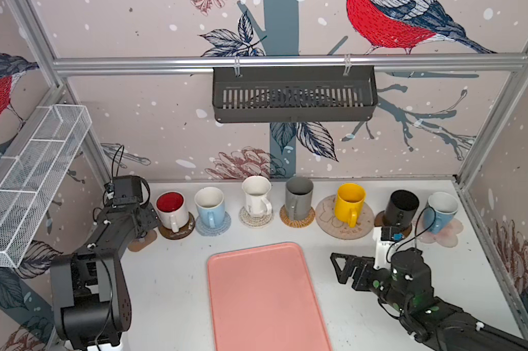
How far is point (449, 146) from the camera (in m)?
1.179
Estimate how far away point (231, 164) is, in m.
1.230
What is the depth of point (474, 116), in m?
1.089
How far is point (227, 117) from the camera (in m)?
0.944
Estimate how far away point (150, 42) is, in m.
0.924
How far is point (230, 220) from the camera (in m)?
1.125
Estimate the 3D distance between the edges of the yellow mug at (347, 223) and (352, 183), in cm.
12.3
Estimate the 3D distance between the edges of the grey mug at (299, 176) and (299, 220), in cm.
13.0
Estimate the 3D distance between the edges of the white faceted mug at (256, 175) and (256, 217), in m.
0.122
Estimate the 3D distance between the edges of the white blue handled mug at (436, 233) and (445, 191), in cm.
12.8
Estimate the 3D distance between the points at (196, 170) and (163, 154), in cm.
11.8
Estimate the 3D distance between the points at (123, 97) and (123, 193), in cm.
38.2
